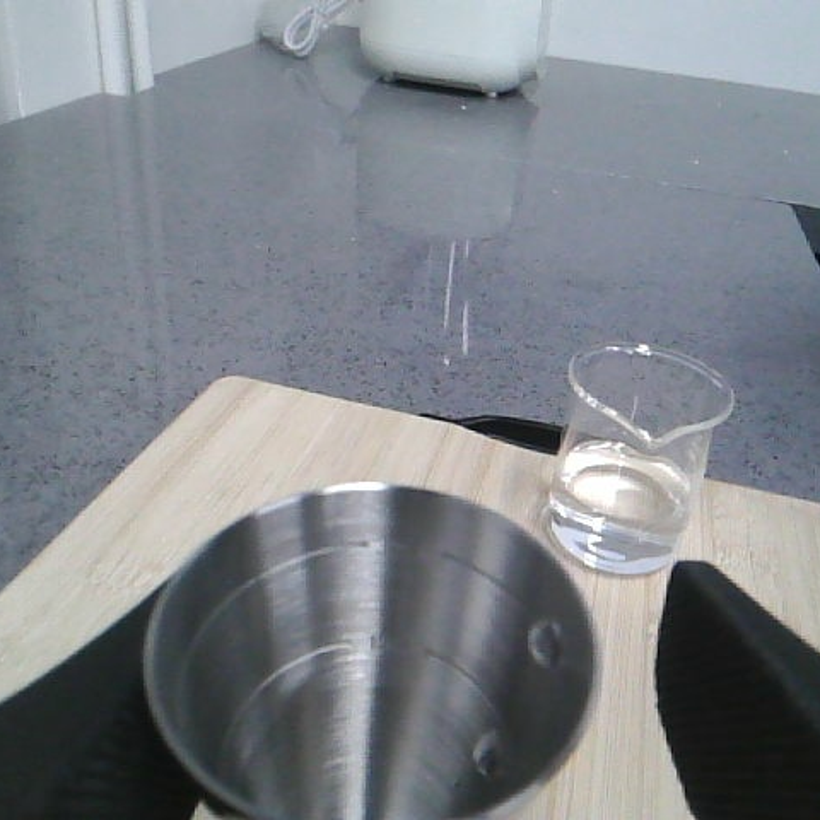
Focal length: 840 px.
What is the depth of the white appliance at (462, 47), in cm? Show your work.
Real span ≈ 20.3 cm
Opposite edges: (363, 47), (544, 47)
Span in pixels = 544 − 363 = 181 px
Distance from the camera = focal length × real span ÷ span in pixels = 840 × 20.3 ÷ 181 = 94.2 cm
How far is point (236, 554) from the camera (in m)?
0.096
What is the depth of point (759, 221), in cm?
66.5
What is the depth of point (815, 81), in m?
1.194
